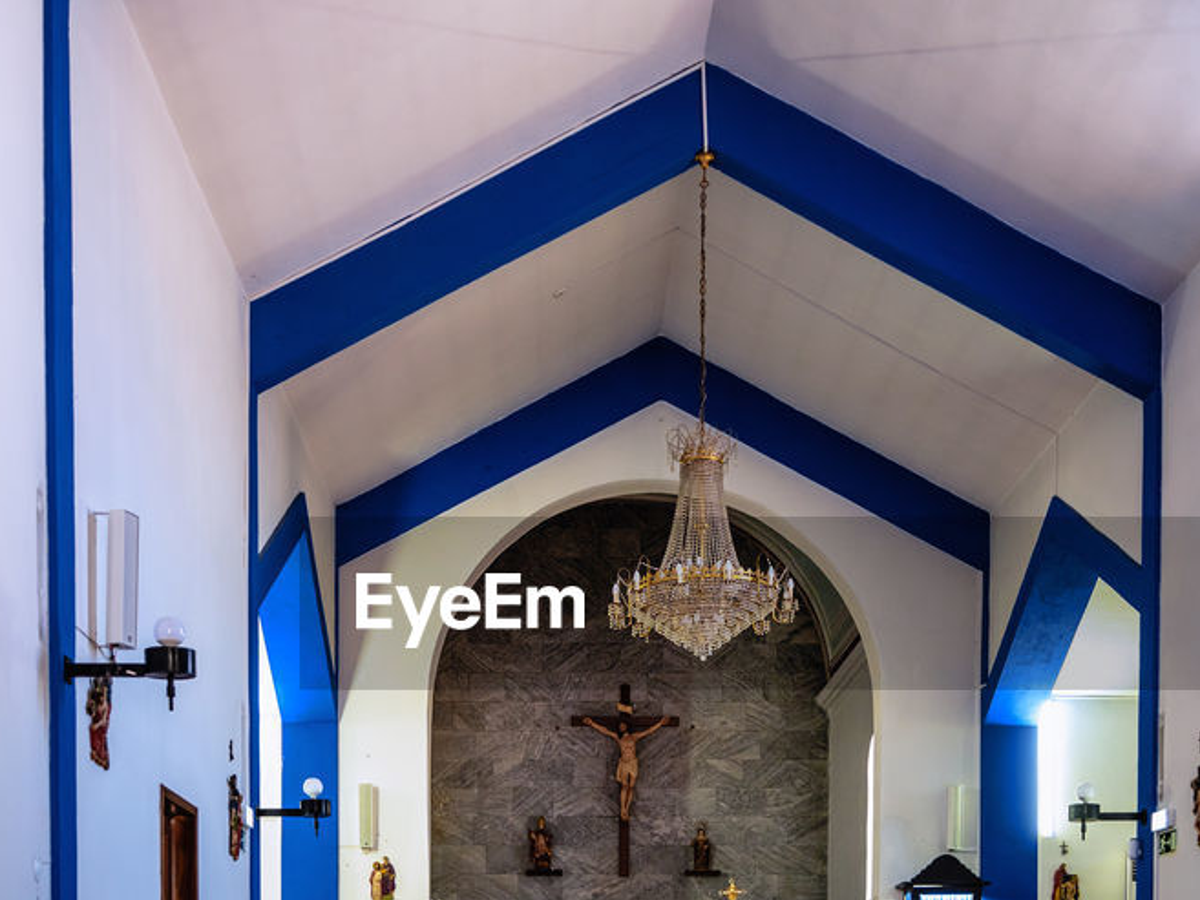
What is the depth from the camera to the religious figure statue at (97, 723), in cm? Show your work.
Edge pixels: (99, 676), (97, 766)
Physical span across the line of sight ~ 27.6 cm
Span in the image = sqrt((99 - 97)**2 + (766 - 676)**2) = 90 px
Focal length ~ 1990 px
Depth = focal length * physical span / span in the image = 1990 * 27.6 / 90 = 610.3 cm
